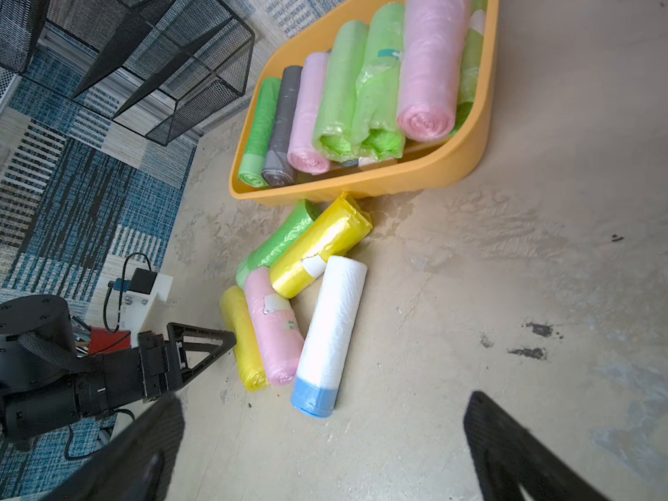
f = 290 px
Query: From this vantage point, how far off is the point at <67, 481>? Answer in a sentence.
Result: The point at <67, 481> appears at a camera distance of 6.0 cm.
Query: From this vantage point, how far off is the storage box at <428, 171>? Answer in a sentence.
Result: The storage box at <428, 171> appears at a camera distance of 24.3 cm.
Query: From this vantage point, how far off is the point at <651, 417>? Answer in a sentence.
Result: The point at <651, 417> appears at a camera distance of 18.1 cm.
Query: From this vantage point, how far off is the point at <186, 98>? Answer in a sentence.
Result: The point at <186, 98> appears at a camera distance of 68.4 cm.
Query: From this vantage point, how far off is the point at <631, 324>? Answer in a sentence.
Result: The point at <631, 324> appears at a camera distance of 19.7 cm.
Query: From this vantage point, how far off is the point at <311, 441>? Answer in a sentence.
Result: The point at <311, 441> appears at a camera distance of 31.1 cm.
